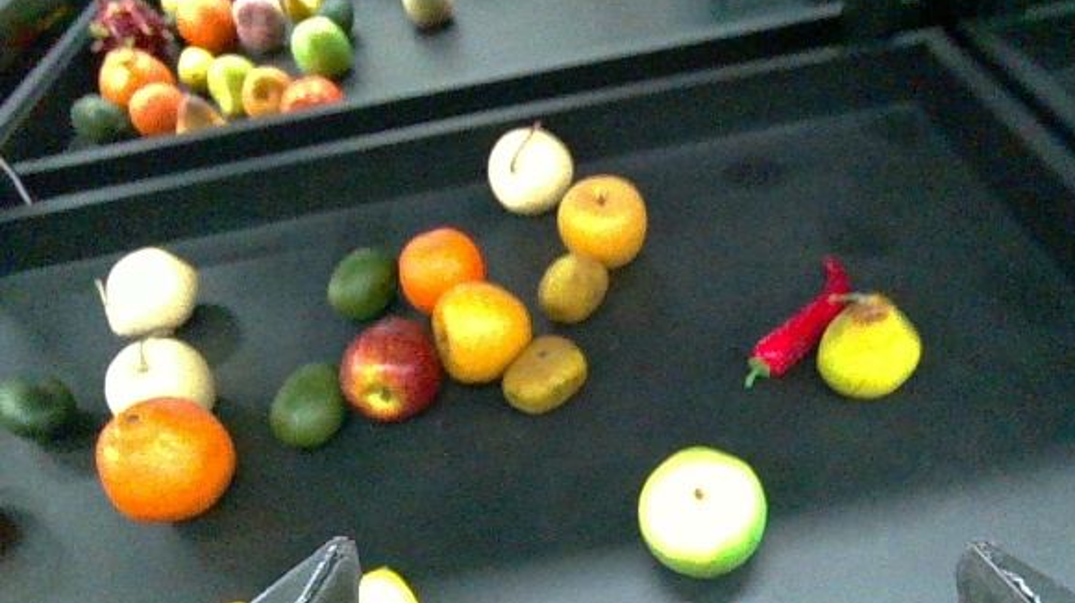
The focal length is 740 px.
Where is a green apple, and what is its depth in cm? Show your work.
Location: (700, 504)
Endpoints: (641, 492), (762, 532)
Span in pixels = √((762 - 641)² + (532 - 492)²) = 127 px
Actual span ≈ 8.1 cm
Depth = focal length · actual span / span in pixels = 740 · 8.1 / 127 = 47.2 cm
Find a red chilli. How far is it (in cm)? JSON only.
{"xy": [800, 333], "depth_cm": 59.6}
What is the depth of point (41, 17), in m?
1.201
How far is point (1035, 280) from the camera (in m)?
0.634
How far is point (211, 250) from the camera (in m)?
0.836
